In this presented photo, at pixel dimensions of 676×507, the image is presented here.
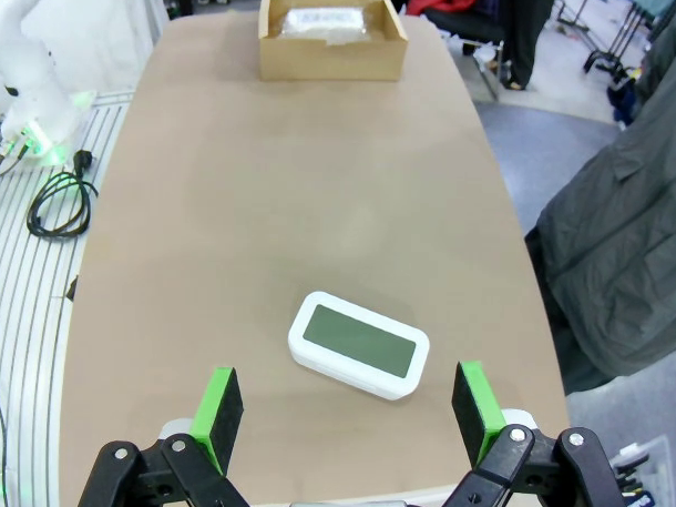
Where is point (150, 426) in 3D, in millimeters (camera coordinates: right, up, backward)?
(-199, -182, -368)

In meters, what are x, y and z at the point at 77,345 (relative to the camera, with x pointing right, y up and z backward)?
(-0.310, -0.108, -0.400)

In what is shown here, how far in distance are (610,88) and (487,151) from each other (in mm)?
2814

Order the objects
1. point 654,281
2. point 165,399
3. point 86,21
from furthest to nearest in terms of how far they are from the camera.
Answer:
point 86,21, point 654,281, point 165,399

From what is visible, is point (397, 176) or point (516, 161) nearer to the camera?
point (397, 176)

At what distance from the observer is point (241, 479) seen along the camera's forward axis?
0.353m

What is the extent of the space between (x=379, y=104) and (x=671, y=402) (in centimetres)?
189.8

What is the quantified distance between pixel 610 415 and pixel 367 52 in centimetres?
162.2

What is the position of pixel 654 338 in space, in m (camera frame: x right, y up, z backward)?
(0.462, -0.123, -0.451)

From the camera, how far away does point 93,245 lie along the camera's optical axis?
46.6 centimetres

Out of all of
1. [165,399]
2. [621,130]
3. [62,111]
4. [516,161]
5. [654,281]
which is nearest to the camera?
[165,399]

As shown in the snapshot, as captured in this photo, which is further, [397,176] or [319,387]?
[397,176]

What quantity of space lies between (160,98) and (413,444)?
64.0 centimetres

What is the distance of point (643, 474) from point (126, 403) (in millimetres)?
1811

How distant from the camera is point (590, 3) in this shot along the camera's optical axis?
11.258 feet

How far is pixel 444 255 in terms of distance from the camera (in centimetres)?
50.1

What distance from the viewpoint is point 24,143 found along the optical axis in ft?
2.113

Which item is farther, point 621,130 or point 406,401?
point 621,130

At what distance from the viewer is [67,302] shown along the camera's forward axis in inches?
21.73

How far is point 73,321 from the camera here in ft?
1.359

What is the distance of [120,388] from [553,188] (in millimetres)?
2059

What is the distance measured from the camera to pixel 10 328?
1.709 ft

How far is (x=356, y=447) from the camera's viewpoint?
37.9 centimetres
